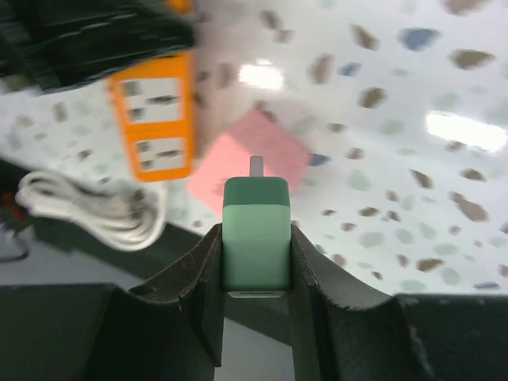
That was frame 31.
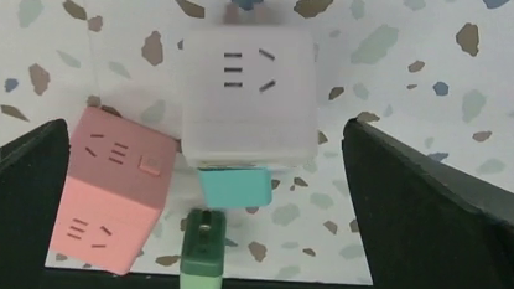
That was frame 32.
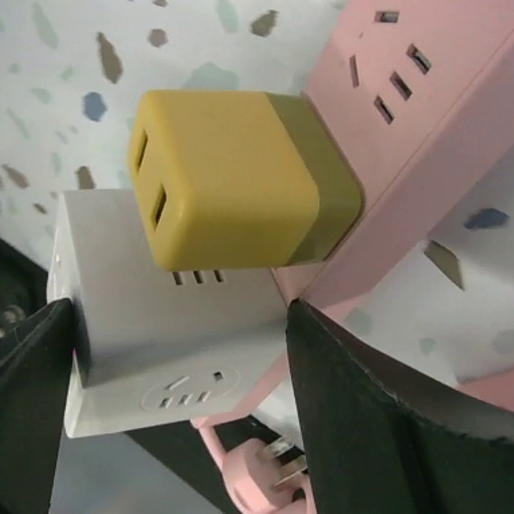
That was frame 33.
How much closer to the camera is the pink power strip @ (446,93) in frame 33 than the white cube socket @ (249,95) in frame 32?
4.4 in
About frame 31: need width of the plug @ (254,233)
1.1 in
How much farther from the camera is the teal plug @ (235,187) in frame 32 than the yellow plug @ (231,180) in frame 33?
6.5 in
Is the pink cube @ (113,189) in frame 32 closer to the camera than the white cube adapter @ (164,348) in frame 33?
nope
